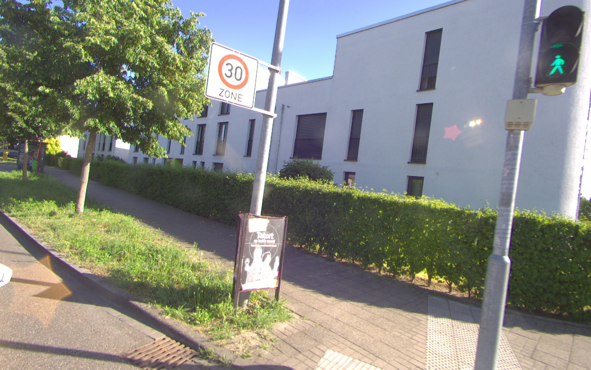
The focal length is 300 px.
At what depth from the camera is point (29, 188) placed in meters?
11.7

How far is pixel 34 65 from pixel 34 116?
8027 mm

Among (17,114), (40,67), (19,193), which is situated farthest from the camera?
(17,114)

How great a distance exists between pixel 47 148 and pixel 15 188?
1786 cm

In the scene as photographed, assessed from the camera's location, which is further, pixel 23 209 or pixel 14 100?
pixel 14 100

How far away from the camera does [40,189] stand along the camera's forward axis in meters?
12.3

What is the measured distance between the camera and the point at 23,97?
14.8 meters

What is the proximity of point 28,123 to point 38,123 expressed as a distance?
53.0 inches

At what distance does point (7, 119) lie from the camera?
44.5 feet

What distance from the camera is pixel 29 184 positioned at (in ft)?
45.4

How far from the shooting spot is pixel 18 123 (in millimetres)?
13836

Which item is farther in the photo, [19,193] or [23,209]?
[19,193]

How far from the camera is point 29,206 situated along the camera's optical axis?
8077 millimetres

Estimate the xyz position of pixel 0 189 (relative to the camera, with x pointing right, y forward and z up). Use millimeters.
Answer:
(-10617, 10882, 123)

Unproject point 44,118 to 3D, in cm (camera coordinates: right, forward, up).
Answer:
(-1181, 1422, 338)

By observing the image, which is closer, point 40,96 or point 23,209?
point 23,209

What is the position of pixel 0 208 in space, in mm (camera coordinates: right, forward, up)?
(-8431, 8643, -406)

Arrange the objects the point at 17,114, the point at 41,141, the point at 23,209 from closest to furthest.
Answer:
the point at 23,209
the point at 17,114
the point at 41,141

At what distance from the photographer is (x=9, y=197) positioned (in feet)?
32.2

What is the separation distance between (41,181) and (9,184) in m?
2.54

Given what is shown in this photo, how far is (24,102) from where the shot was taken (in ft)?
45.3

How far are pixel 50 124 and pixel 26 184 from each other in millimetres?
2895

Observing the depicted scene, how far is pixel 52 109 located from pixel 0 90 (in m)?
1.88
